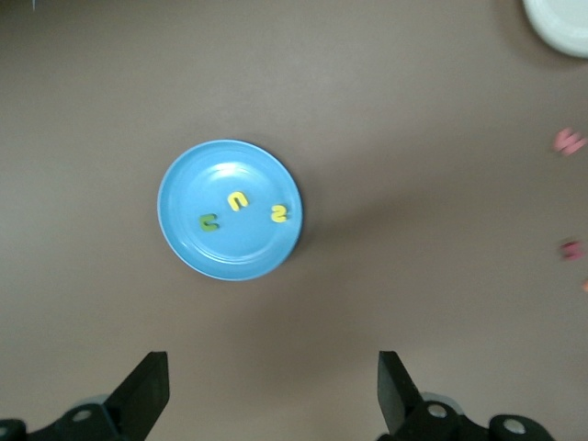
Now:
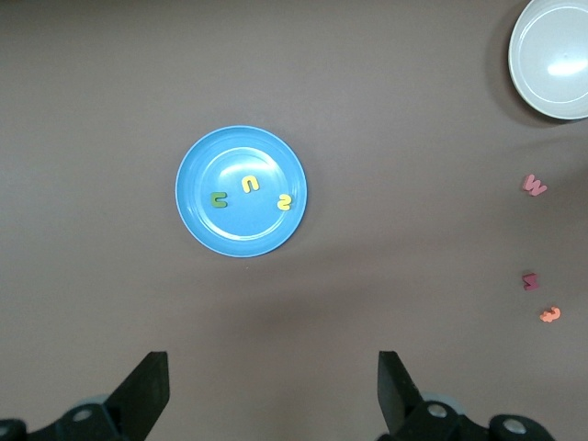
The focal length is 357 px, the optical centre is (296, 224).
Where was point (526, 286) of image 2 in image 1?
[566, 256]
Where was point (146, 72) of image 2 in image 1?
[98, 97]
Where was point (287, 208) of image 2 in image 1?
[282, 219]
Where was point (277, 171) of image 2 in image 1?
[264, 181]
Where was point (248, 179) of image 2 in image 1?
[234, 196]
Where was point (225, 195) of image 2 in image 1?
[214, 216]
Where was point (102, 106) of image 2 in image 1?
[63, 144]
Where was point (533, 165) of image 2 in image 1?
[565, 118]
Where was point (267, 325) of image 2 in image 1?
[286, 338]
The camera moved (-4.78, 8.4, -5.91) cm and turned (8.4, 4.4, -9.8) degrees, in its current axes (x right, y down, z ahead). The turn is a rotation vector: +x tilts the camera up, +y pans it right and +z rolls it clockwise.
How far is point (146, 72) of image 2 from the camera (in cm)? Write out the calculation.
Same point in image 1: (98, 97)
Lens distortion: small
Corrected for the turn = (98, 97) rotated by (-8.4, -4.4, 9.8) degrees = (92, 116)
Disparity in x = 92 − 146 = -54 px
Pixels from centre = 92 − 296 = -204 px
Depth = (focal length × move right − pixels from centre × move ahead) / disparity = (357 × (-4.78) − (-204) × (-5.91)) / (-54) = (-1706.46 − 1205.64) / (-54) = -2912.1 / (-54) = 53.9 cm
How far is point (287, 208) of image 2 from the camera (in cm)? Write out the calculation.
Same point in image 1: (282, 219)
Lens distortion: small
Corrected for the turn = (282, 219) rotated by (-8.4, -4.4, 9.8) degrees = (251, 267)
Disparity in y = 267 − 208 = 59 px
Pixels from centre = 267 − 224 = 43 px
Depth = (focal length × move down − pixels from centre × move ahead) / disparity = (357 × 8.4 − 43 × (-5.91)) / 59 = (2998.8 − (-254.13)) / 59 = 3252.93 / 59 = 55.1 cm
